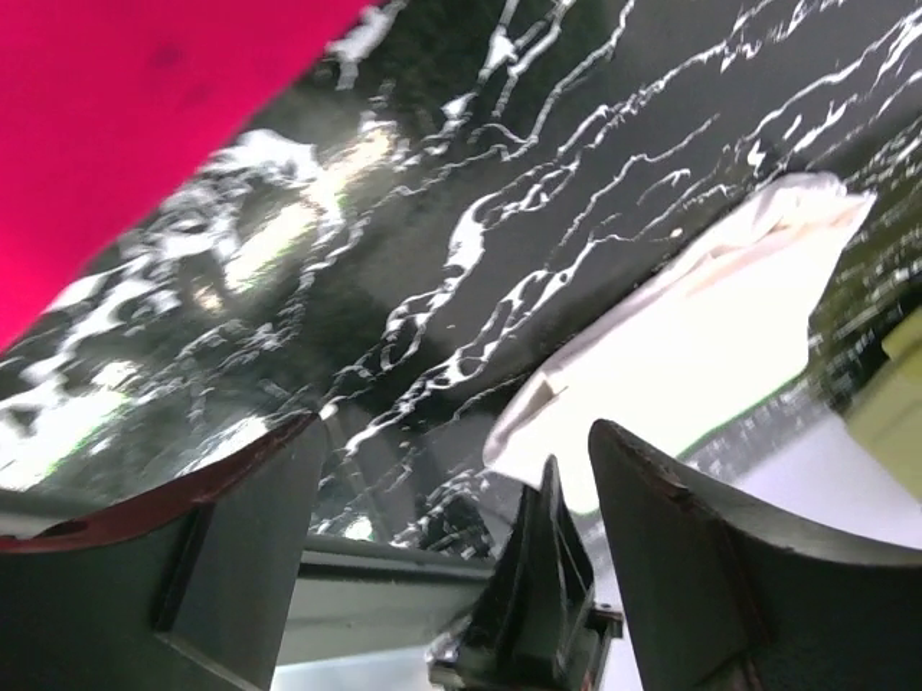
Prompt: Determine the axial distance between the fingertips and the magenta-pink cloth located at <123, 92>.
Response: 28 millimeters.

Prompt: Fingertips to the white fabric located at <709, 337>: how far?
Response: 222 millimeters.

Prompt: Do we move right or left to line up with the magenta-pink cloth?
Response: Left.

